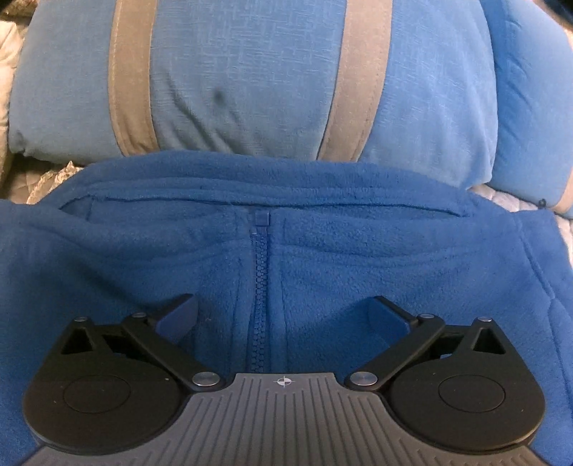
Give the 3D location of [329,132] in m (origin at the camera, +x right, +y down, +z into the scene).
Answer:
(0.035, -0.093, 0.213)

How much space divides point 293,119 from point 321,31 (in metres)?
0.084

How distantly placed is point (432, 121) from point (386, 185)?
112 millimetres

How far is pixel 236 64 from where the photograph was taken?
0.183 meters

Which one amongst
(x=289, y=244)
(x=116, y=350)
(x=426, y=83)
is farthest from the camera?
(x=426, y=83)

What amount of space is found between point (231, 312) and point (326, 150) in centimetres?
16.1

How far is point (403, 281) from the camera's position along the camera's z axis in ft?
0.458

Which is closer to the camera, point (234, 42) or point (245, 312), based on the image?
point (245, 312)

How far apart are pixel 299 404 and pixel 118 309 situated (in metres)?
0.121

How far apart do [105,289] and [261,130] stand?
0.172 metres

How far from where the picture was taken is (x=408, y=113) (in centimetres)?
20.4

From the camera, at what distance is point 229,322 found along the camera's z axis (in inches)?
4.94

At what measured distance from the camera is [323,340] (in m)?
0.125

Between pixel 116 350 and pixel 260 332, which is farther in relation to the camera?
pixel 260 332

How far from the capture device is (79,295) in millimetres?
122

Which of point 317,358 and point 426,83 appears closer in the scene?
point 317,358

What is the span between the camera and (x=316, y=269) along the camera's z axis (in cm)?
14.3

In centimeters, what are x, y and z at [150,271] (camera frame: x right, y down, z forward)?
(-7.8, 1.8, 13.4)

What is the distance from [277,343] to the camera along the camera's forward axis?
122 millimetres

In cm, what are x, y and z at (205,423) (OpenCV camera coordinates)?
(-1.8, 3.9, 4.4)

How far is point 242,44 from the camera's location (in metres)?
0.174

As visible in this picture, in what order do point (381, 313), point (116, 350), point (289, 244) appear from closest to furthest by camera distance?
point (116, 350) < point (381, 313) < point (289, 244)

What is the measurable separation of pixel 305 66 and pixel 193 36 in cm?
10.3
